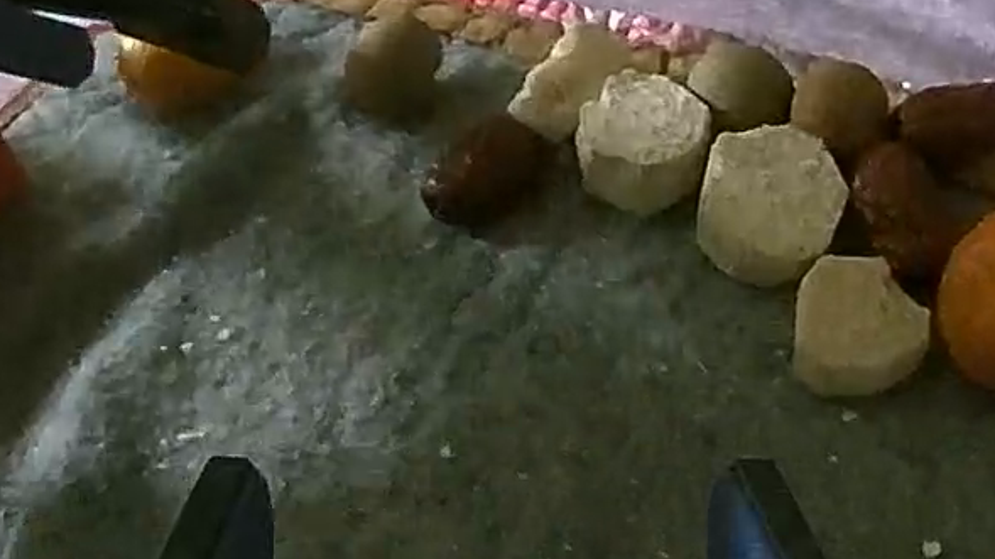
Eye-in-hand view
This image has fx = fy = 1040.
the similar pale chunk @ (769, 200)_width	0.028 meters
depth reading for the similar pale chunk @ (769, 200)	0.199 meters
